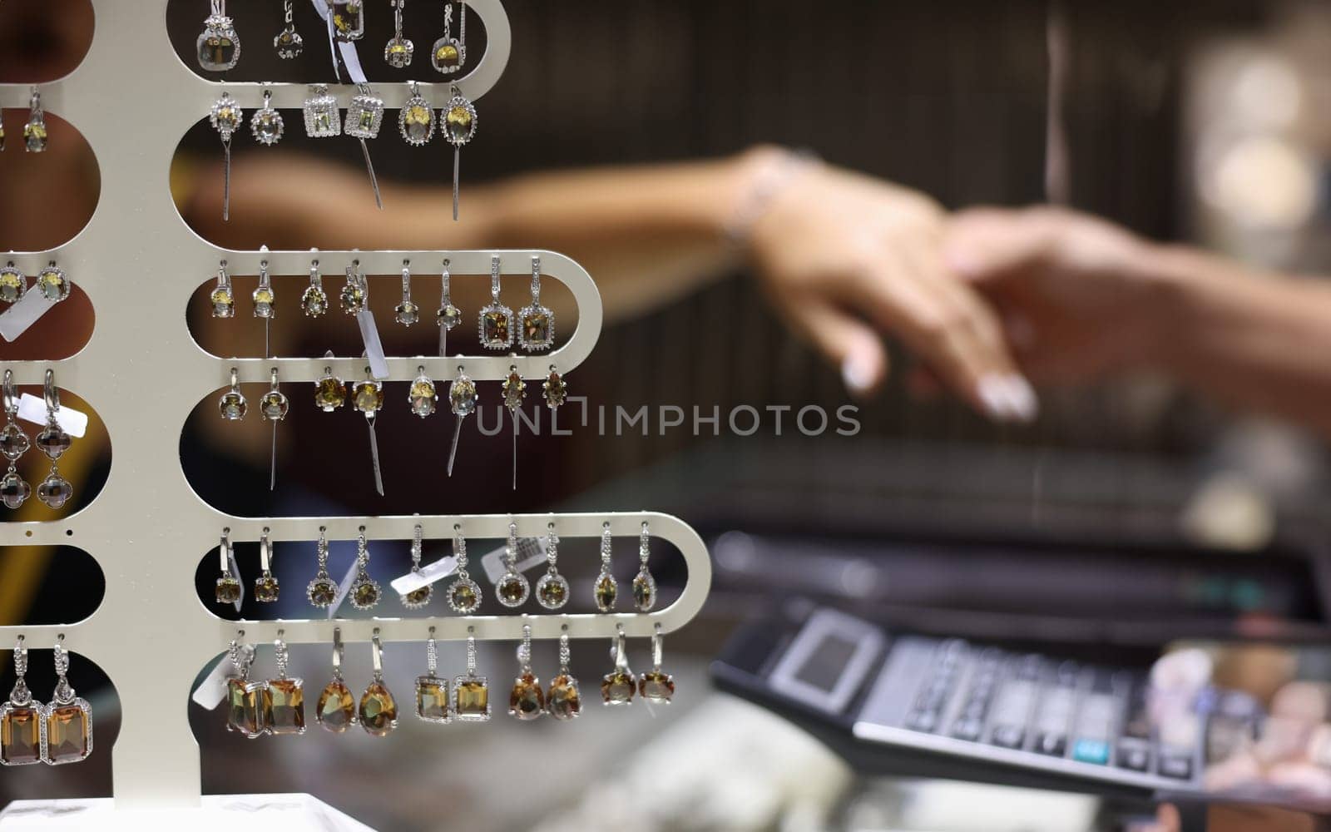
Operator: Work out how long the dangling earring located at (53,449) is. Give it in mm.
Robot: Around 41 millimetres.
Operator: How far away does the dangling earring located at (53,449) sit from the point where this was shot? Give it in mm.
Robot: Around 519 millimetres.
